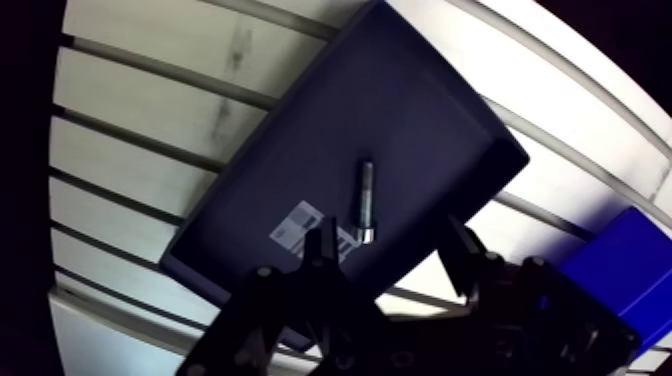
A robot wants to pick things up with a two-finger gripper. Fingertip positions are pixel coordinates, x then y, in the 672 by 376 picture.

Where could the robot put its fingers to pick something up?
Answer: [[328, 203], [402, 204]]

